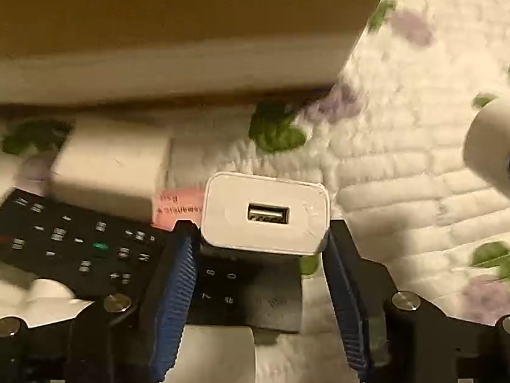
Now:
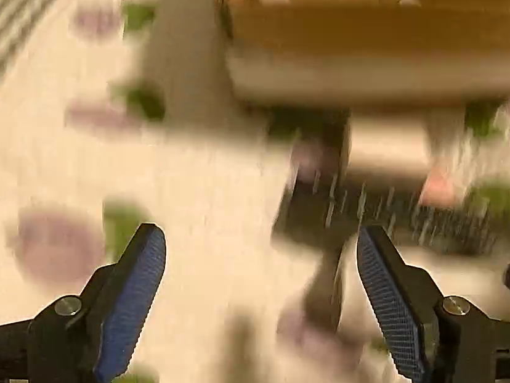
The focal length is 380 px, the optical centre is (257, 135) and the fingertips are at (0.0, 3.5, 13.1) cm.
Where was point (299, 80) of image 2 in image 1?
[36, 80]
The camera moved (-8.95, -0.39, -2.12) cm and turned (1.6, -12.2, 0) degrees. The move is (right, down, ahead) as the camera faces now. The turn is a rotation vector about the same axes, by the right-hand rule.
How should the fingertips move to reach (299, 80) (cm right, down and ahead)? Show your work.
Match in image 1: (36, 80)
Lens distortion: too large to triangulate
Depth by eye: about 21.7 cm
Right of the camera = (x - centre x) * depth / focal length = (299 - 257) * 21.7 / 380 = 2.4 cm
Down from the camera = (y - centre y) * depth / focal length = (80 - 135) * 21.7 / 380 = -3.1 cm
From the fingertips = (right, down, depth) - fingertips = (2.4, -3.1, 21.7) - (0.0, 3.5, 13.1) = (2.4, -6.6, 8.6) cm
Between the fingers? no
